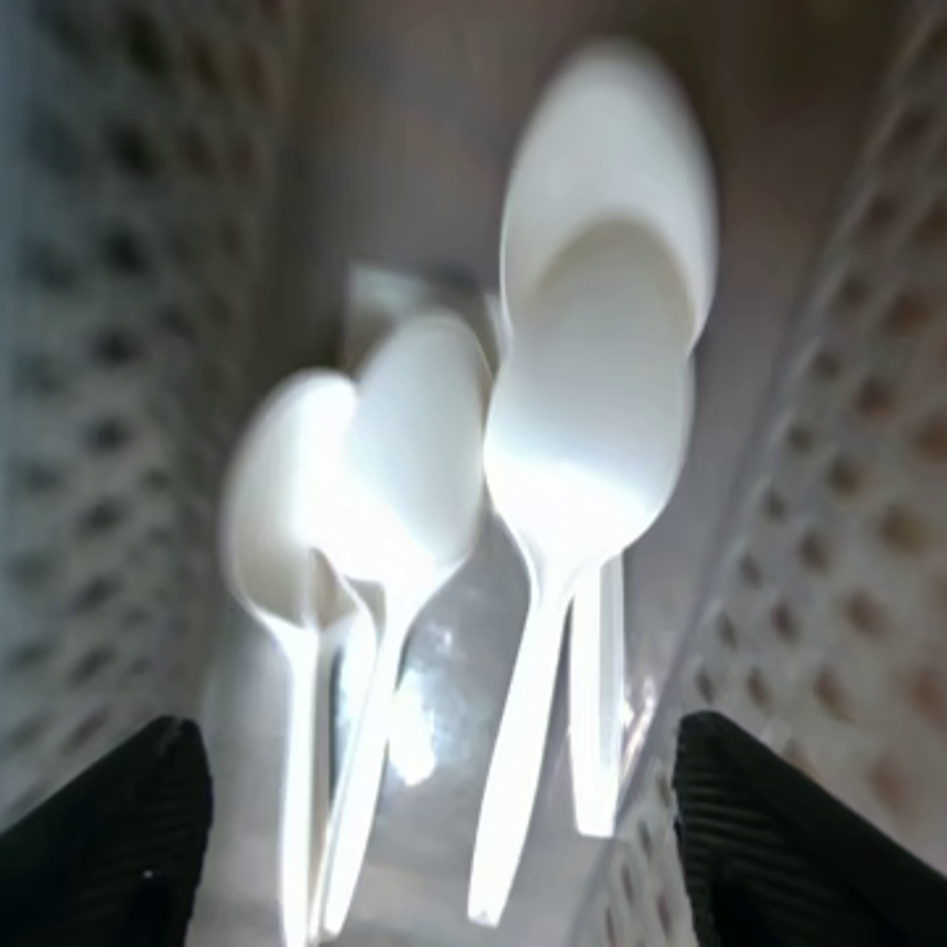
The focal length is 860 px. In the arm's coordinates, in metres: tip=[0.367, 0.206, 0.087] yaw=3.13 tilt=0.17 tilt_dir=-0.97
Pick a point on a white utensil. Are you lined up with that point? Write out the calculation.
White utensil: pixel (401, 535)
Where the gripper would land: (466, 529)
Error right in the image: about -0.012 m
Error up in the image: about 0.001 m
Image right, in the arm's axes = (cos(yaw), sin(yaw)) = (cos(3.13), sin(3.13)) = (-1.000, 0.012)
Image up, in the arm's axes = (-sin(yaw), cos(yaw)) = (-0.012, -1.000)
Move = error right * image right + error up * image up = -0.012 * (-1.000, 0.012) + 0.001 * (-0.012, -1.000) = (0.012, -0.001) m
Goal = tip + move = (0.367, 0.206) + (0.012, -0.001) = (0.379, 0.205) m
Length of the move = sqrt(0.012^2 + (-0.001)^2) = 0.012 m
Lined up (within 0.02 m)? 0.012 < 0.02, so yes
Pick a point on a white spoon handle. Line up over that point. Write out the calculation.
White spoon handle: pixel (519, 751)
Where the gripper would land: (466, 529)
Error right in the image: about 0.013 m
Error up in the image: about -0.063 m
Image right, in the arm's axes = (cos(yaw), sin(yaw)) = (cos(3.13), sin(3.13)) = (-1.000, 0.012)
Image up, in the arm's axes = (-sin(yaw), cos(yaw)) = (-0.012, -1.000)
Move = error right * image right + error up * image up = 0.013 * (-1.000, 0.012) + (-0.063) * (-0.012, -1.000) = (-0.012, 0.063) m
Goal = tip + move = (0.367, 0.206) + (-0.012, 0.063) = (0.355, 0.269) m
Length of the move = sqrt((-0.012)^2 + 0.063^2) = 0.064 m
Already lined up (within 0.02 m)? 0.064 >= 0.02, so no
